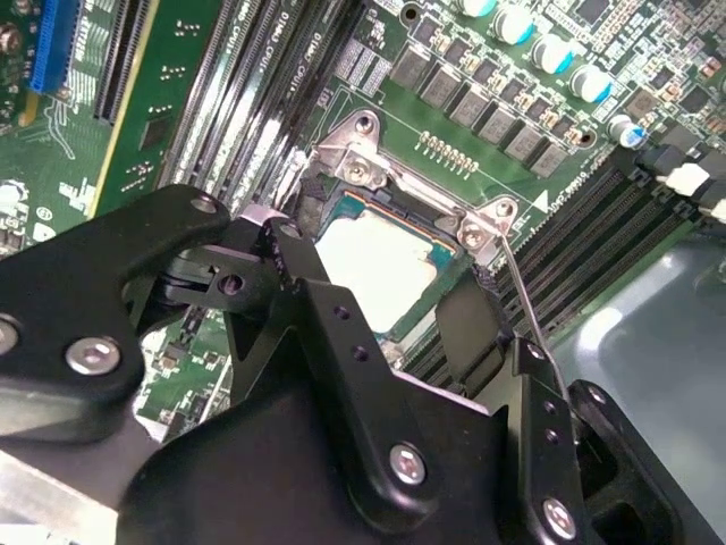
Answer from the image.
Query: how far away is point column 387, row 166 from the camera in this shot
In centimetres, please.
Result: The depth is 14.2 centimetres.
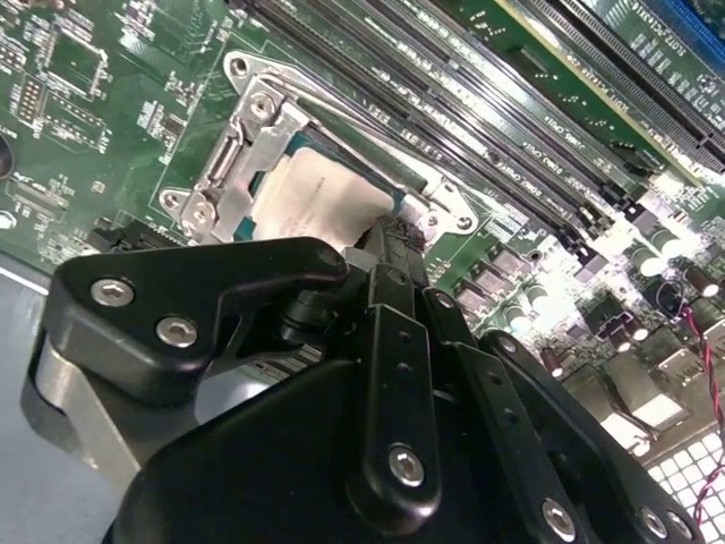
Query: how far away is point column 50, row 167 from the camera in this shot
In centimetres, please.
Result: The depth is 16.3 centimetres.
